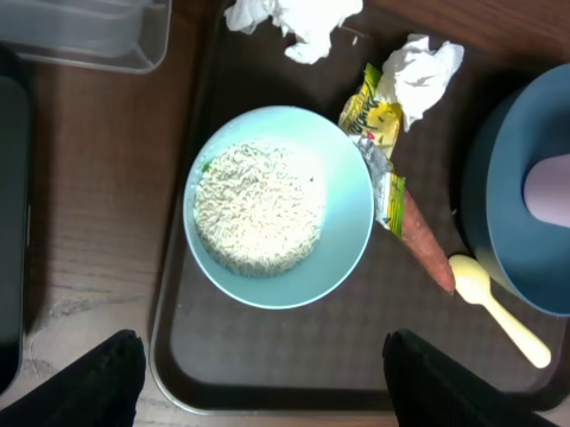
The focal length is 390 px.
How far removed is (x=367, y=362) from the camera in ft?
1.020

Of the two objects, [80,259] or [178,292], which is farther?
[178,292]

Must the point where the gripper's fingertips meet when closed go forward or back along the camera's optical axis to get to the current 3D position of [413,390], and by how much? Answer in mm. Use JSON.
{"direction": "back", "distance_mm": 19}

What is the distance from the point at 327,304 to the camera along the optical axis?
0.294m

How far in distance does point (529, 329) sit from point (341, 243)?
242 millimetres

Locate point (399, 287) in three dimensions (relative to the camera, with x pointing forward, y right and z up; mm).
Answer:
(317, 92, -60)

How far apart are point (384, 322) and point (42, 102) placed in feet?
0.942

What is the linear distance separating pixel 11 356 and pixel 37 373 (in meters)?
0.020

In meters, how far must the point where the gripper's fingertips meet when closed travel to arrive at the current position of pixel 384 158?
0.163

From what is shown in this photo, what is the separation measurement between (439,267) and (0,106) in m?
0.321

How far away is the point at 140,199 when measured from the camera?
243 millimetres

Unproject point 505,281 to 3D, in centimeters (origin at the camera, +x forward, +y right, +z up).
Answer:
(30.5, 16.9, -5.2)

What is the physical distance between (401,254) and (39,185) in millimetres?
263

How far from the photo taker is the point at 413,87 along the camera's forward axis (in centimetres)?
25.8

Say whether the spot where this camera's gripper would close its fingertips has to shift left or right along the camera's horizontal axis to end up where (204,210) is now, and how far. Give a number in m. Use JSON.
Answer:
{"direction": "left", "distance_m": 0.044}

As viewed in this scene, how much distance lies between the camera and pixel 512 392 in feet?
1.218

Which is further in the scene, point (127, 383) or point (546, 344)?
point (546, 344)

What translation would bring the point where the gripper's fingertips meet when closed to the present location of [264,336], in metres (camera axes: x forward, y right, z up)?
(0.183, -0.008, -0.055)

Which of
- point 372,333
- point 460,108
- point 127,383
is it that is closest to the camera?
point 127,383

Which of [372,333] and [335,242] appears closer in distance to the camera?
[335,242]

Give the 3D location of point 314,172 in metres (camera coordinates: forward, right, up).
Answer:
(0.269, 0.020, 0.028)

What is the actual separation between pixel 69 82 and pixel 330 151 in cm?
16.6

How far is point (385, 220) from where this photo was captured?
0.254m

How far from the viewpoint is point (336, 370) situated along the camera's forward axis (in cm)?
30.1

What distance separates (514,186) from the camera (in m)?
0.356

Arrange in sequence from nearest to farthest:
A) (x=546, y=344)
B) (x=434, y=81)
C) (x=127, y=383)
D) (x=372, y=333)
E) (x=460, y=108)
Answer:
(x=127, y=383), (x=434, y=81), (x=372, y=333), (x=460, y=108), (x=546, y=344)

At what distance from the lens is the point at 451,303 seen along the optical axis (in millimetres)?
338
